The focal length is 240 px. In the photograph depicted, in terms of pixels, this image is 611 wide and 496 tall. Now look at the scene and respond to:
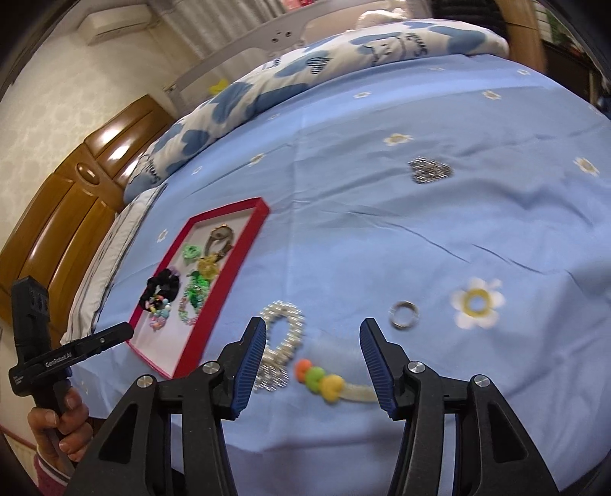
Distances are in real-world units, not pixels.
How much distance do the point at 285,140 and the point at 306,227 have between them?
0.323m

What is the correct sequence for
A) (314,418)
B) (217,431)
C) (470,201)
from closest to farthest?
(217,431) → (314,418) → (470,201)

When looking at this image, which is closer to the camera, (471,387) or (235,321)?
(471,387)

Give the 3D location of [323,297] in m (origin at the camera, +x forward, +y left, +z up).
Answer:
(0.222, -0.013, -0.033)

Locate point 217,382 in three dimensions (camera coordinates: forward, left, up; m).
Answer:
(0.070, 0.033, -0.042)

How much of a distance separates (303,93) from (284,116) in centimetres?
16.5

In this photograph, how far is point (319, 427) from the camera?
14.3cm

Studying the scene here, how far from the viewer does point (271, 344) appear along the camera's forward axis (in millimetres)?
213

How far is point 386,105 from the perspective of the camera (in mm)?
418

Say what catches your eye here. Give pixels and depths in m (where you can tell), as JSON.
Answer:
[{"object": "ring", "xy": [403, 314]}, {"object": "fruit-bead clip", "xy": [319, 376], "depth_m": 0.163}, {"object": "pearl bracelet", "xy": [282, 344]}]

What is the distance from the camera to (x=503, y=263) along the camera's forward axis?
152mm

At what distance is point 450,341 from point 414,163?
0.241m

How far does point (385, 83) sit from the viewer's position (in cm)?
51.0

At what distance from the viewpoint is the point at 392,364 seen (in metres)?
0.078

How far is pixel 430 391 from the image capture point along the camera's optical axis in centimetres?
6.1

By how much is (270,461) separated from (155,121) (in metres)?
1.923

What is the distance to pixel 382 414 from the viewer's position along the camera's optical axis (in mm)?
133
